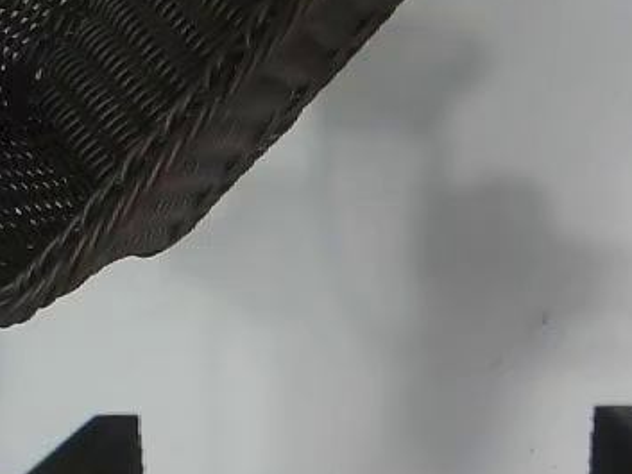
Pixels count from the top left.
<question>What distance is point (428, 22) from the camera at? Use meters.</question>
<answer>It's 0.353m away.</answer>
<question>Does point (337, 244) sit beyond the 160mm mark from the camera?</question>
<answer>Yes</answer>
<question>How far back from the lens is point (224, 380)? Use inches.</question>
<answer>Approximately 14.1in.</answer>
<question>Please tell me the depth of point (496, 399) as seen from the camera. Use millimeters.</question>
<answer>Roughly 315mm.</answer>
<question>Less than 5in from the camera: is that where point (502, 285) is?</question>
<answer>No</answer>
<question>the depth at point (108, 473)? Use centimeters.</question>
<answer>The depth is 10.6cm.</answer>
